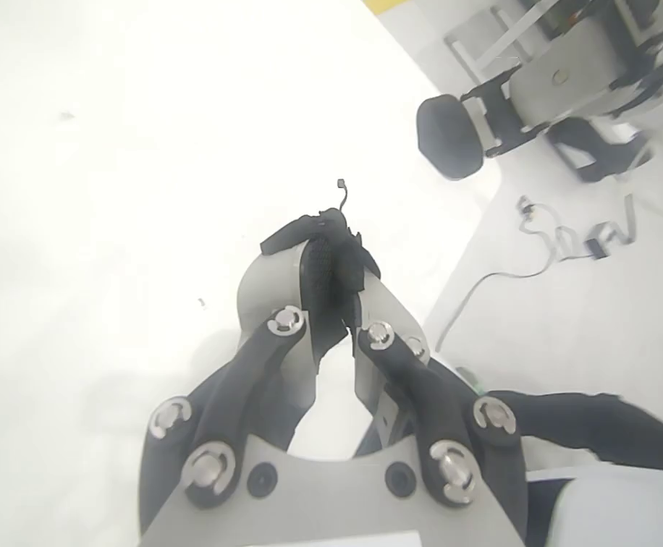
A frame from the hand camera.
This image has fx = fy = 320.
**Question:** Less than 1100 mm from the camera: is that where the point at (375,25) is? Return a boolean.
**Answer:** true

**Question:** Please tell me whether the point at (121,283) or the point at (226,512) is farther from the camera.
**Answer:** point at (121,283)

**Question:** Need depth of the point at (567,161) from the camera. In millimetres, please. Digits only.
**Answer:** 1969

**Question:** Straight-line distance, the point at (171,370) to the point at (226,512)? In millimetres, please. Digits only.
**Answer:** 252

**Question:** what is distance of the point at (593,352) to the camera
In millimetres, please. Digits only.
**Answer:** 1636

**Question:** What distance is the point at (171,370) from the camera at? In millimetres, please. Digits only.
**Answer:** 282

**Question:** I want to know how far the point at (582,278) is from the camera. In millimetres, please. Digits only.
**Answer:** 1751

**Question:** how far is the point at (582,278) from the point at (567,161) in real life
In millimetres, please. Digits only.
**Answer:** 778

